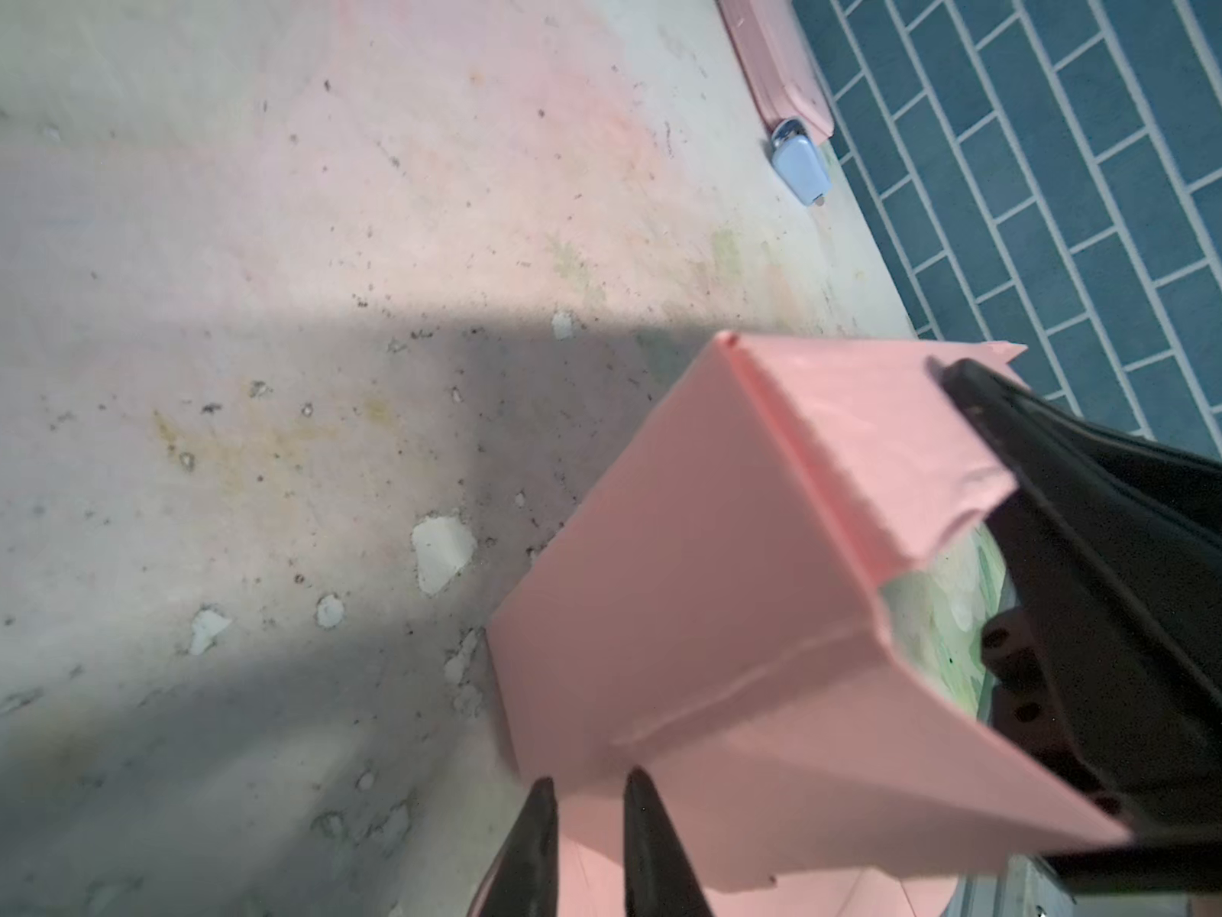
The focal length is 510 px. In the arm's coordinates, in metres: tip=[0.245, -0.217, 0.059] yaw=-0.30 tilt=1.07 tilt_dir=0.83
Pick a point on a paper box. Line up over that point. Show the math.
Paper box: pixel (709, 555)
Where the gripper would land: (463, 792)
Error right in the image: about -0.007 m (measured parallel to the ground, though from here the point appears right of the landing spot)
Error up in the image: about 0.031 m
Image right, in the arm's axes = (cos(yaw), sin(yaw)) = (cos(-0.30), sin(-0.30)) = (0.955, -0.296)
Image up, in the arm's axes = (-sin(yaw), cos(yaw)) = (0.296, 0.955)
Move = error right * image right + error up * image up = -0.007 * (0.955, -0.296) + 0.031 * (0.296, 0.955) = (0.002, 0.032) m
Target = tip + move = (0.245, -0.217) + (0.002, 0.032) = (0.247, -0.185) m
Length of the move = sqrt(0.002^2 + 0.032^2) = 0.032 m
Lined up before the move (within 0.02 m)? 0.032 >= 0.02, so no
